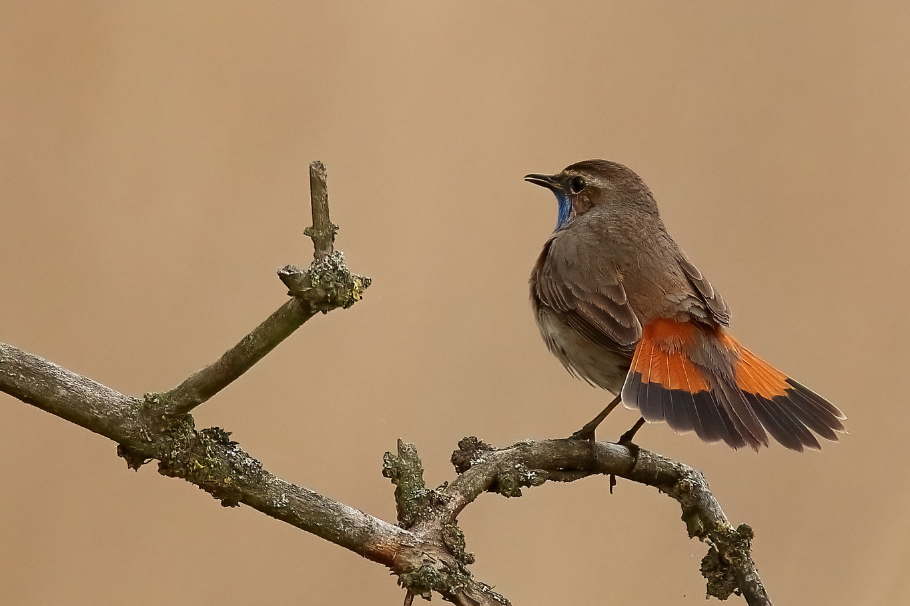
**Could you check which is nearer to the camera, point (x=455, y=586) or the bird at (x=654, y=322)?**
point (x=455, y=586)

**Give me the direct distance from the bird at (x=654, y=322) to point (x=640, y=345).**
1.5 cm

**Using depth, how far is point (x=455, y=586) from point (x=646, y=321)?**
15.5 cm

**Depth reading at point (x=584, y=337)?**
47.8 cm

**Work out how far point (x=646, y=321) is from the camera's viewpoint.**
47.4 cm

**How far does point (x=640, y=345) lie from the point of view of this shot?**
46.2 cm

